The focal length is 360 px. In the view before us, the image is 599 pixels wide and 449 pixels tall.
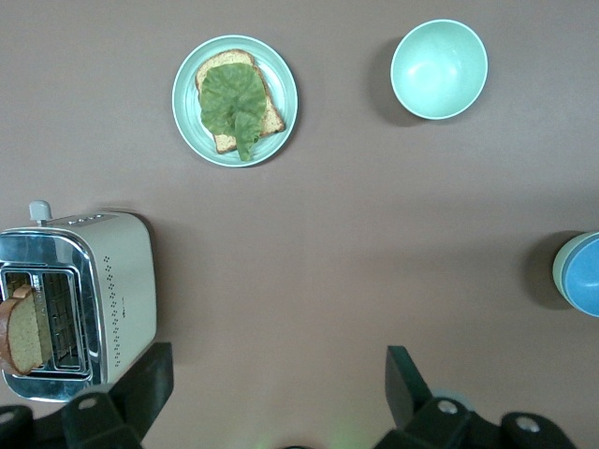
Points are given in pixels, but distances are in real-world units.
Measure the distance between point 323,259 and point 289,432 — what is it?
0.353m

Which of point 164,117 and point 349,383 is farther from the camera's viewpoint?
point 349,383

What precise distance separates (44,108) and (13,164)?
11.5cm

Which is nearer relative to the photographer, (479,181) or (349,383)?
(479,181)

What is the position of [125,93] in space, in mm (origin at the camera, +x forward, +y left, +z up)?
(597, 293, 225)

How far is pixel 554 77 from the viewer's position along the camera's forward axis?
1.809ft

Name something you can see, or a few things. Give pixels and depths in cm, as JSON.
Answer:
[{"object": "green bowl", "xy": [559, 271], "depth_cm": 56.9}]

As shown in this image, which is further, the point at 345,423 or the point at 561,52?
the point at 345,423

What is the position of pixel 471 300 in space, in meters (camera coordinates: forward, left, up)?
(0.624, -0.292, -0.125)

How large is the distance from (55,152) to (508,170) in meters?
0.762

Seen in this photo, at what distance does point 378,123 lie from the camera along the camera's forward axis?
22.88 inches

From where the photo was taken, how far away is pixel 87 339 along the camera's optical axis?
19.23 inches

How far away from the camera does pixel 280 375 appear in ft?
2.212

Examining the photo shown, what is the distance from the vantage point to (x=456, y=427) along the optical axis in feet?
0.313

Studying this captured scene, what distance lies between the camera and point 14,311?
45.2cm

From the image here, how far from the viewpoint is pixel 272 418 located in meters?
0.692

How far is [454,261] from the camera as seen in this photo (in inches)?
24.16

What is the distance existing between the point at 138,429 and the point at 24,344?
475 mm
